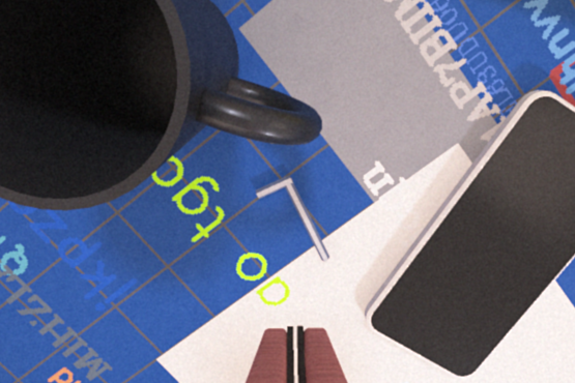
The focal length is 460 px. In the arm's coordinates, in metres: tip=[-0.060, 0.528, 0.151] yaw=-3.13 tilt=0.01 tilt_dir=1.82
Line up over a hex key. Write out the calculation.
Hex key: at (299, 208)
Going straight down, the gripper lands at: (292, 217)
Gap right in the picture ≈ 0.004 m
Gap up in the picture ≈ 0.006 m
Picture right, in the arm's axes = (cos(yaw), sin(yaw)) = (cos(-3.13), sin(-3.13)) = (-1.000, -0.012)
Picture up, in the arm's axes = (-sin(yaw), cos(yaw)) = (0.012, -1.000)
Move = gap right × picture right + gap up × picture up = 0.004 × (-1.000, -0.012) + 0.006 × (0.012, -1.000) = (-0.004, -0.006) m
Goal = tip + move = (-0.060, 0.528) + (-0.004, -0.006) = (-0.064, 0.522) m
Length of the move = √((-0.004)² + (-0.006)²) = 0.007 m
Lined up already (within 0.02 m)? 0.007 < 0.02, so yes
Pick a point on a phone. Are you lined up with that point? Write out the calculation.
Phone: at (505, 233)
Going straight down, the gripper lands at: (292, 217)
Gap right in the picture ≈ 0.101 m
Gap up in the picture ≈ -0.007 m
Picture right, in the arm's axes = (cos(yaw), sin(yaw)) = (cos(-3.13), sin(-3.13)) = (-1.000, -0.012)
Picture up, in the arm's axes = (-sin(yaw), cos(yaw)) = (0.012, -1.000)
Move = gap right × picture right + gap up × picture up = 0.101 × (-1.000, -0.012) + (-0.007) × (0.012, -1.000) = (-0.101, 0.006) m
Goal = tip + move = (-0.060, 0.528) + (-0.101, 0.006) = (-0.161, 0.534) m
Length of the move = √((-0.101)² + 0.006²) = 0.101 m
Lined up (within 0.02 m)? 0.101 ≥ 0.02, so no
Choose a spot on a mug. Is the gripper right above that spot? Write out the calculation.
Mug: at (68, 64)
Going straight down, the gripper lands at: (292, 217)
Gap right in the picture ≈ -0.087 m
Gap up in the picture ≈ 0.077 m
Picture right, in the arm's axes = (cos(yaw), sin(yaw)) = (cos(-3.13), sin(-3.13)) = (-1.000, -0.012)
Picture up, in the arm's axes = (-sin(yaw), cos(yaw)) = (0.012, -1.000)
Move = gap right × picture right + gap up × picture up = -0.087 × (-1.000, -0.012) + 0.077 × (0.012, -1.000) = (0.088, -0.076) m
Goal = tip + move = (-0.060, 0.528) + (0.088, -0.076) = (0.028, 0.452) m
Length of the move = √(0.088² + (-0.076)²) = 0.116 m
Lined up (within 0.02 m)? 0.116 ≥ 0.02, so no
